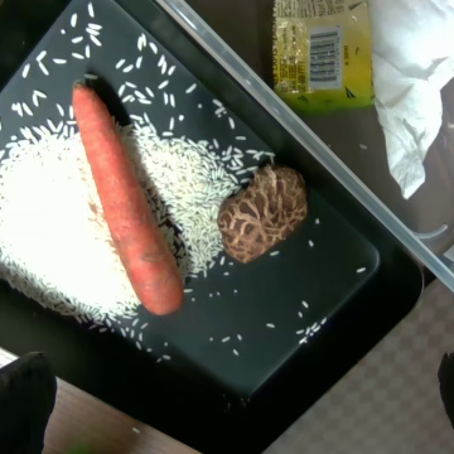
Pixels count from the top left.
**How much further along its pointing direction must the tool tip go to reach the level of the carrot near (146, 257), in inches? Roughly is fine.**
The carrot near (146, 257): 5 inches.

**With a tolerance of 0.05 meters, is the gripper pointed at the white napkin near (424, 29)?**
no

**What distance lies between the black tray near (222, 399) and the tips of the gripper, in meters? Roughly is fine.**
I estimate 0.24 meters.

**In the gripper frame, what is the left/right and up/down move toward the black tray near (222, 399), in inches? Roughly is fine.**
The gripper should go 1 inch to the left and 7 inches down.

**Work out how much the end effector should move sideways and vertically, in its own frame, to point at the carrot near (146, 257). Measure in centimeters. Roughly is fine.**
The alignment correction needed for the carrot near (146, 257) in the end effector's frame is 6 centimeters to the left and 4 centimeters down.

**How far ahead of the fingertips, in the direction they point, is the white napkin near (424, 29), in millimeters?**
The white napkin near (424, 29) is 172 millimeters ahead.

